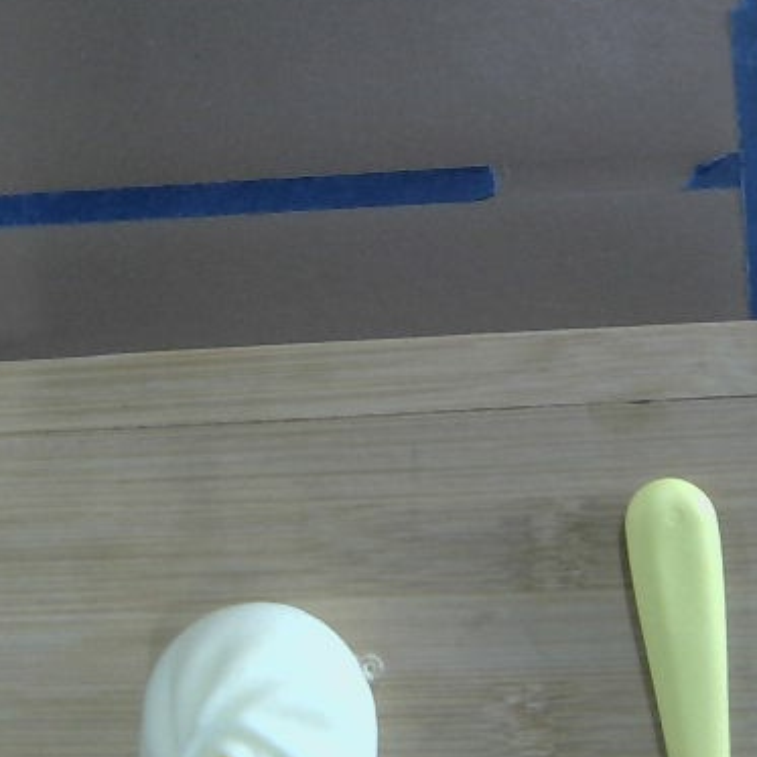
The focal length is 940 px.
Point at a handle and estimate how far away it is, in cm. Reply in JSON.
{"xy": [674, 538], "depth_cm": 22.7}
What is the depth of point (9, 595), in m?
0.25
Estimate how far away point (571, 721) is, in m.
0.23
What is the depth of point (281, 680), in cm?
21.3
